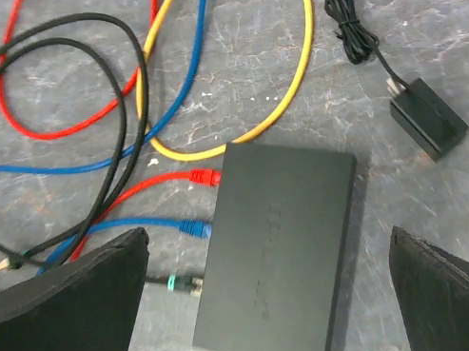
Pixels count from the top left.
Question: Can you estimate how wide the black adapter at (422, 114) actually is, in millimeters? Digits only.
Answer: 30

Question: The red plug at (201, 176) or the black adapter at (422, 114): which one is farther away from the camera?
Answer: red plug

